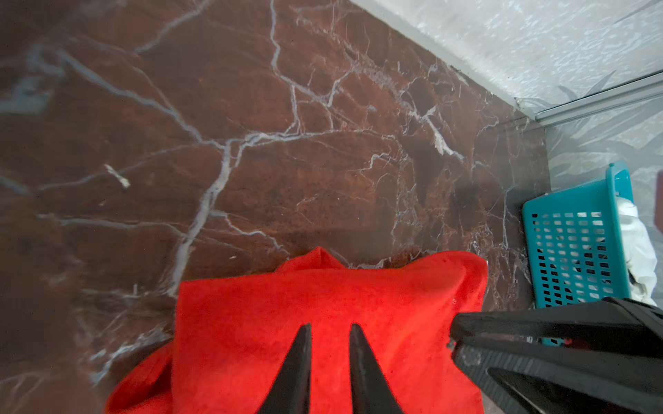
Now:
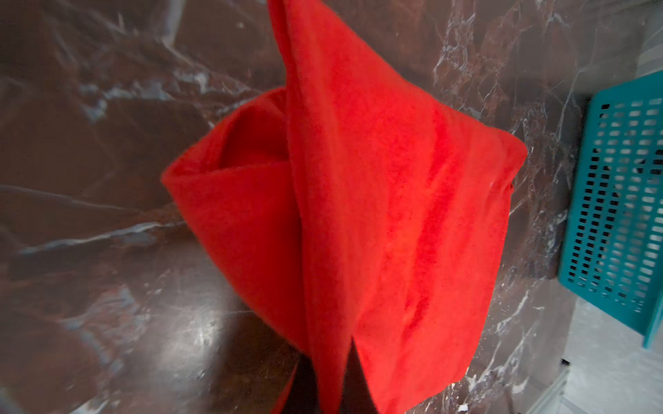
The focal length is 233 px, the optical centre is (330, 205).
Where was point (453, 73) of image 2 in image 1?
[407, 229]
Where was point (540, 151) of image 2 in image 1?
[495, 261]
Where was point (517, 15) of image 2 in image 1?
[448, 172]
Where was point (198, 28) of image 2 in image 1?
[198, 271]
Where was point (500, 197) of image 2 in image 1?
hidden
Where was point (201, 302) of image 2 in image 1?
out of view
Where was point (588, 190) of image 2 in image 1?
[545, 285]
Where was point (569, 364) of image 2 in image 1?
out of view
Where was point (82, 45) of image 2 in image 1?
[99, 320]
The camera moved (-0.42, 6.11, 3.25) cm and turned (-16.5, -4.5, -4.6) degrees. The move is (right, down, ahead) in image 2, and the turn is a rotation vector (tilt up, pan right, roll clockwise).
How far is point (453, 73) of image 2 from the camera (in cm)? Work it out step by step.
Same point in image 1: (407, 229)
Lens distortion: small, but non-square pixels can throw off triangulation
Depth ≈ 18.1 cm
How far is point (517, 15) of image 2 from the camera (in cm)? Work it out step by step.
Same point in image 1: (448, 172)
Lens distortion: small, but non-square pixels can throw off triangulation
Depth ≈ 20.8 cm
